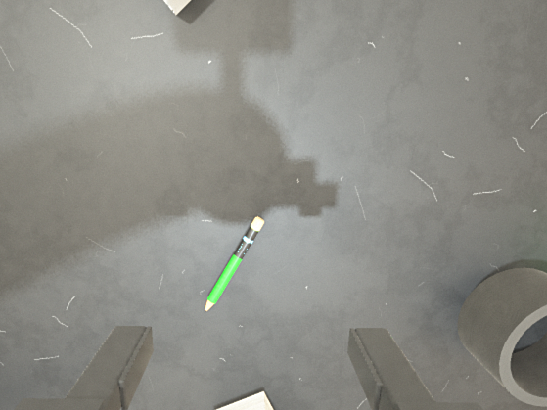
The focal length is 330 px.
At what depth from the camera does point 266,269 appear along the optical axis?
26.5cm

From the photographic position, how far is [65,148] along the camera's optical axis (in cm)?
22.9

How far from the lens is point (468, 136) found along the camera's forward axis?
0.255 meters

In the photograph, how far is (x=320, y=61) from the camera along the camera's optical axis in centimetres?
23.3

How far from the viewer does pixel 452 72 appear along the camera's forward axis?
0.243m

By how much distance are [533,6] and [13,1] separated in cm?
34.2

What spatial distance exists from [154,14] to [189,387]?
29.6cm

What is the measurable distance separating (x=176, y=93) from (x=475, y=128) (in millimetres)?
217

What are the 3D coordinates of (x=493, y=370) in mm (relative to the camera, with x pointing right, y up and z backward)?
(164, -125, -257)

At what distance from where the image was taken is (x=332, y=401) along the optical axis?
0.991 ft

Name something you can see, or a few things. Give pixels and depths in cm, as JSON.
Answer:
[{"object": "pen", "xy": [234, 262], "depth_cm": 25.3}]

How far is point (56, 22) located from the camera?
211 millimetres

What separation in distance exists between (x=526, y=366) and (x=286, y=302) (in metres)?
0.210

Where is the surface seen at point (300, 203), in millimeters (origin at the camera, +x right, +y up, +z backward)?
(20, 1, -255)

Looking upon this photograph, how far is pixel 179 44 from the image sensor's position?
221mm
